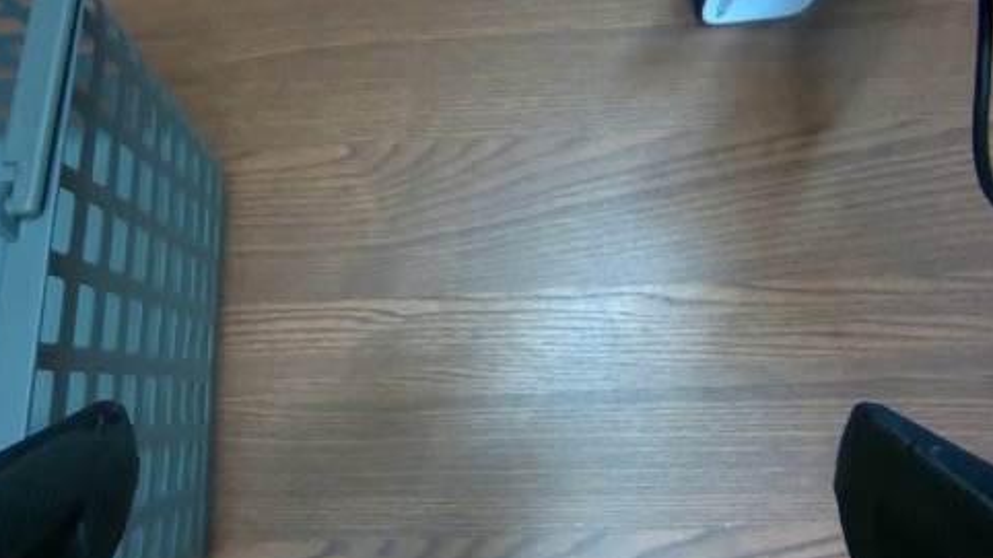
The gripper's remaining advance to be level with the grey basket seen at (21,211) is 131mm.
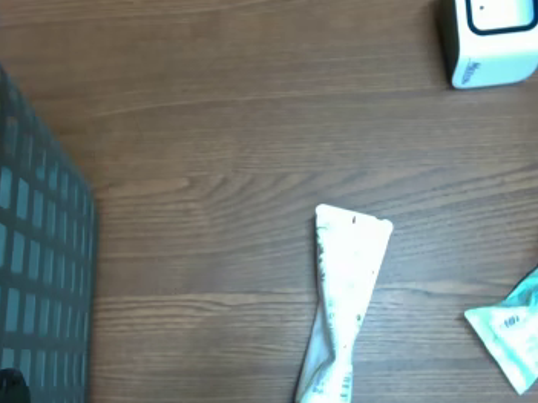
The gripper's remaining advance to be level with the white tube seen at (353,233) is 348mm.
